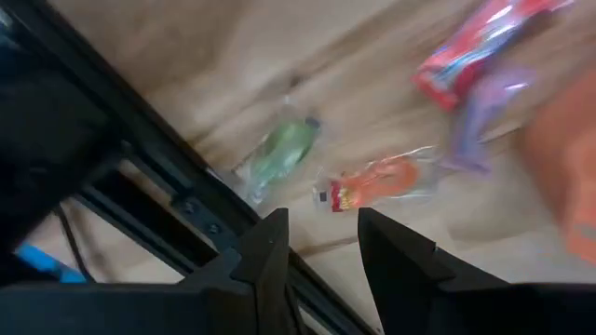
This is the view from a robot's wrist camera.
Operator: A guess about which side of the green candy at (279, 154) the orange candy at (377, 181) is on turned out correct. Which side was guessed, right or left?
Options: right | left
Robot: right
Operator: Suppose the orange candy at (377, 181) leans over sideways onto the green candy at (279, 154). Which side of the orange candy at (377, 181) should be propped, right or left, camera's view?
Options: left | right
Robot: left
